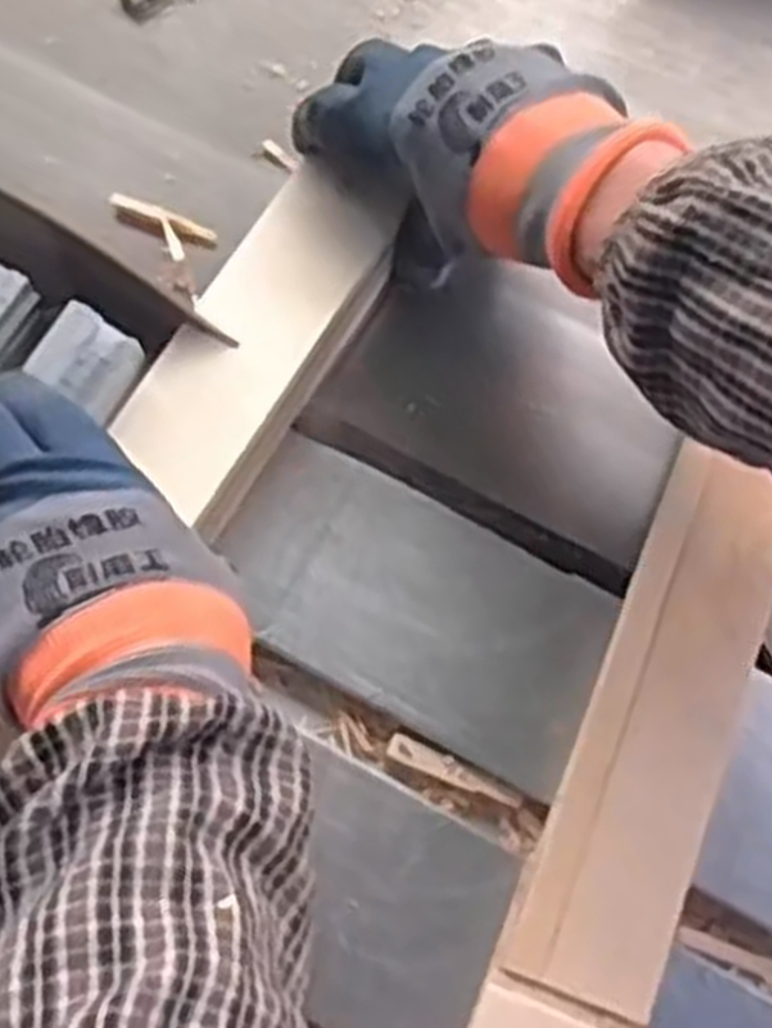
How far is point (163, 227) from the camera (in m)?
0.544
